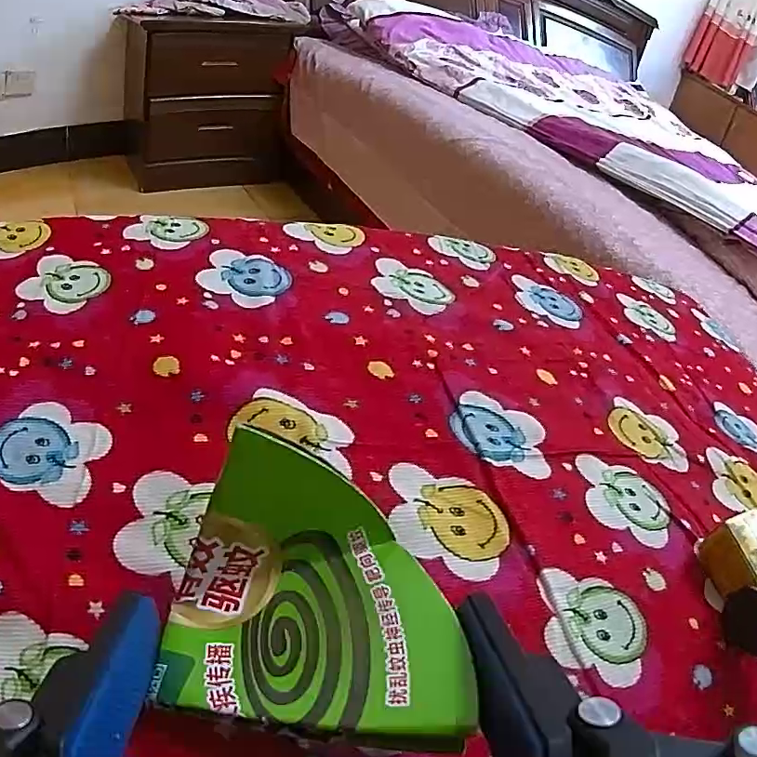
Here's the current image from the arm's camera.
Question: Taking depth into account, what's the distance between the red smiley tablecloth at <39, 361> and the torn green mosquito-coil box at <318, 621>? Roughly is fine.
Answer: 0.13 m

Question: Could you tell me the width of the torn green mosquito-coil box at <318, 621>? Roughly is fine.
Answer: 0.06 m

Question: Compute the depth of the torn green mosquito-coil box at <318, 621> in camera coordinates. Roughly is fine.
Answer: 0.11 m

